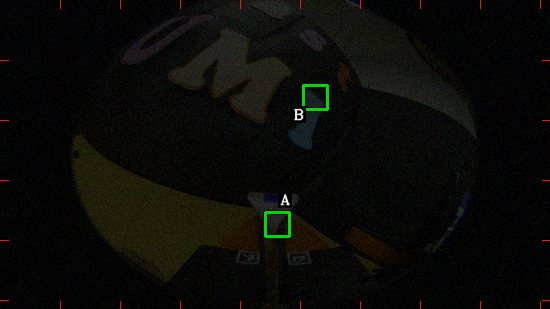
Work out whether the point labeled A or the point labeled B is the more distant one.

point labeled B

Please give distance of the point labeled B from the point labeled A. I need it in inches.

27.0

